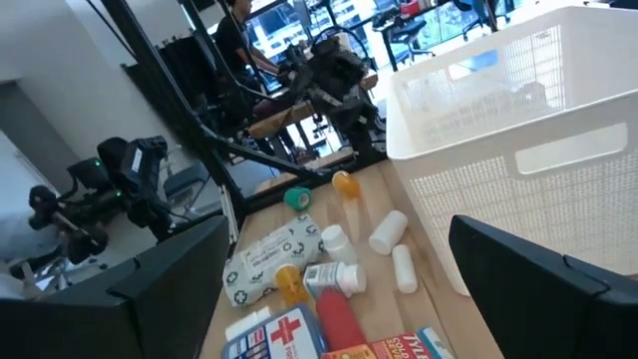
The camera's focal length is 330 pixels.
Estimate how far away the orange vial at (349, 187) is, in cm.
71.0
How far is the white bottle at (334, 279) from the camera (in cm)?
47.6
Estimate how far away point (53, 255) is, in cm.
303.1
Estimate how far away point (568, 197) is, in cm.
29.5
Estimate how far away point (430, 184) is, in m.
0.309
